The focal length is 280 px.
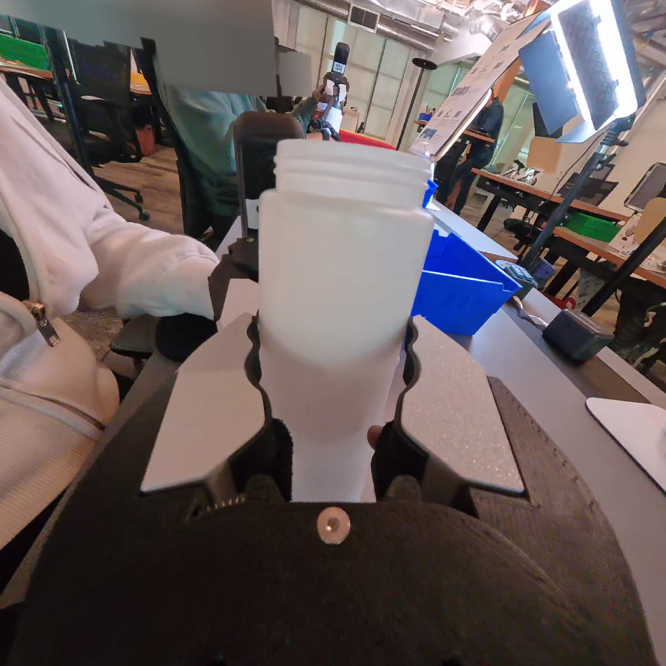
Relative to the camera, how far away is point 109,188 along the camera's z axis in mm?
2042

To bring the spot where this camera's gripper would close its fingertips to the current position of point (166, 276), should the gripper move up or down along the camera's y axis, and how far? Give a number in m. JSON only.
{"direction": "up", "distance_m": 0.050}

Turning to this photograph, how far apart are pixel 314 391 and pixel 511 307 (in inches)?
24.29

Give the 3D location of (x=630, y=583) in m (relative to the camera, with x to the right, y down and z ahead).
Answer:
(0.050, 0.042, 0.047)

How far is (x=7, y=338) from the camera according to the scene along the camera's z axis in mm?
172

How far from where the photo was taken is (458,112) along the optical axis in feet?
3.106

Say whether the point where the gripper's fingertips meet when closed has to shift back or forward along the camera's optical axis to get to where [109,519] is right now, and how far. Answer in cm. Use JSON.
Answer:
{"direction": "back", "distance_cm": 9.1}

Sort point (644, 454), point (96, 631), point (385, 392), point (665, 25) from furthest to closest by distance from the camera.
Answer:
1. point (665, 25)
2. point (644, 454)
3. point (385, 392)
4. point (96, 631)

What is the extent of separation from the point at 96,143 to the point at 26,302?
240.2 cm

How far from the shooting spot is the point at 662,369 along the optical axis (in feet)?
6.878

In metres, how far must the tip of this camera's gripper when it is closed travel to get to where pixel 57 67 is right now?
0.890

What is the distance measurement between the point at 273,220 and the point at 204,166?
0.970 m

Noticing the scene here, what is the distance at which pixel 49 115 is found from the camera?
2.255 m

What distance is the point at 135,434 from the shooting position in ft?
0.229

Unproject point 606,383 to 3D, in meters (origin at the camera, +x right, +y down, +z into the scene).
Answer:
(0.433, 0.079, 0.443)

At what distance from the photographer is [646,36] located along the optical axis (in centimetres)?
341.3

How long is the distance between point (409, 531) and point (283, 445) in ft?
0.304

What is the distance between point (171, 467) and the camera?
6.3 cm

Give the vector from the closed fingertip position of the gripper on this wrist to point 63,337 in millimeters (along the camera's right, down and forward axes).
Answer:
(-236, 12, 102)

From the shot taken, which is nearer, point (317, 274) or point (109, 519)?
point (109, 519)

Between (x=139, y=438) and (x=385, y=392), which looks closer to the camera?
(x=139, y=438)

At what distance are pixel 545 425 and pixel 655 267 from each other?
181.8 centimetres

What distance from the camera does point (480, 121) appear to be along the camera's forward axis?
12.190 ft

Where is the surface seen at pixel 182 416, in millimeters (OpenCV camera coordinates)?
(-40, 22, 74)

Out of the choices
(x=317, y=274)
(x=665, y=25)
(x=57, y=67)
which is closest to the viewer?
(x=317, y=274)

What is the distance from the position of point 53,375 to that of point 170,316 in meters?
0.117

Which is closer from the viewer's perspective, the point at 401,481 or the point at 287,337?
the point at 401,481
